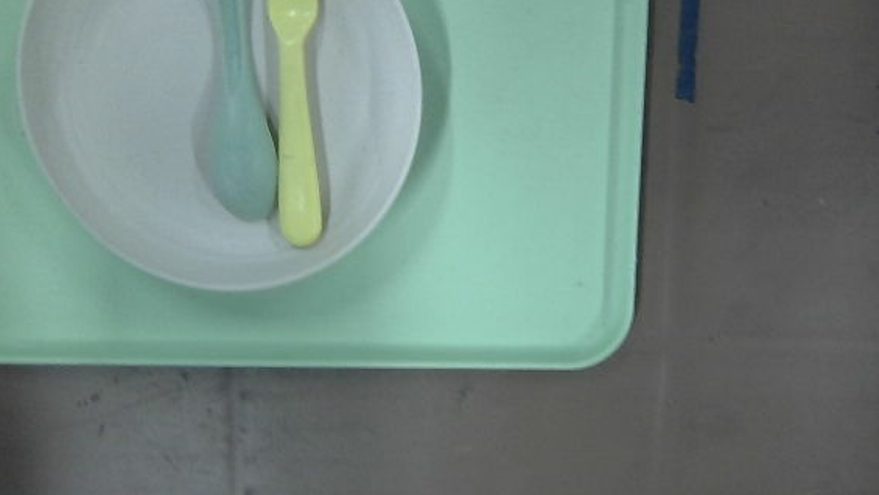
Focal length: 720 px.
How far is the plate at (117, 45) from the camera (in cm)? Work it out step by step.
Actual size ≈ 19.9 cm
Edge pixels: (19, 90), (420, 90)
Size in the image = 420 - 19 = 401 px
Distance from the camera = focal length * actual size / size in the image = 720 * 19.9 / 401 = 35.7 cm
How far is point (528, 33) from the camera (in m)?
0.381
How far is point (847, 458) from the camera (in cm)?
42.5
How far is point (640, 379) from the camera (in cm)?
41.4
